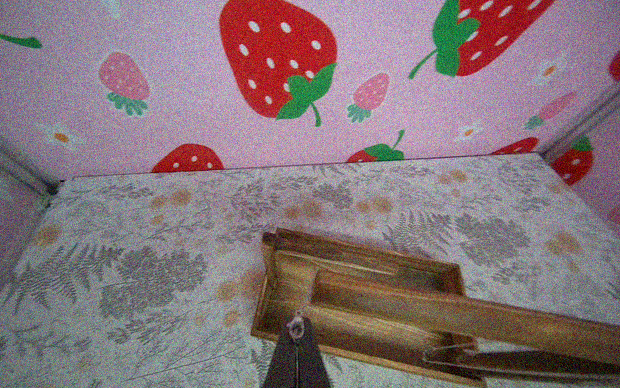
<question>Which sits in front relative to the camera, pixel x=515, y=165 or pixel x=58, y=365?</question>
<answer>pixel x=58, y=365</answer>
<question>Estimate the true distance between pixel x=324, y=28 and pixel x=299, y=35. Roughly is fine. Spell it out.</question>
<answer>four centimetres</answer>
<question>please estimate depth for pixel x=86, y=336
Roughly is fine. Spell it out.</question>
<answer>thirty-one centimetres</answer>
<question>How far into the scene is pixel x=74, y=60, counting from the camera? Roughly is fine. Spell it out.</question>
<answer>thirty centimetres</answer>
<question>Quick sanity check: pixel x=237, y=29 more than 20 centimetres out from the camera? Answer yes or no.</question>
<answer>yes</answer>
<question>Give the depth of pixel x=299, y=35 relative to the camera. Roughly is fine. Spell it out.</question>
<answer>thirty-two centimetres</answer>
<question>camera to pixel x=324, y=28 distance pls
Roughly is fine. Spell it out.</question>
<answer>thirty-two centimetres</answer>
